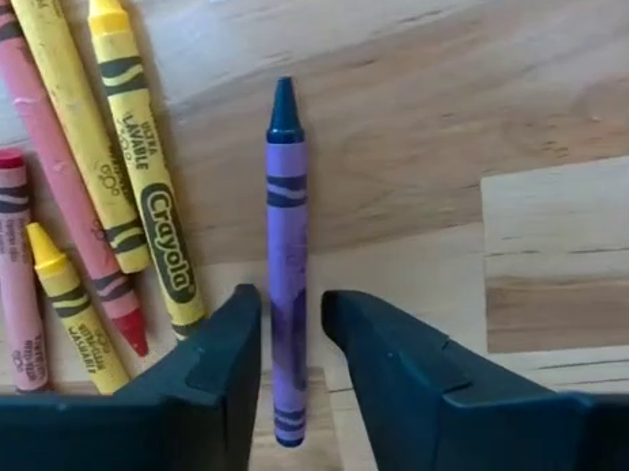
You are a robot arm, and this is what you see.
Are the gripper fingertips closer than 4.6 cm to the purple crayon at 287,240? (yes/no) Yes.
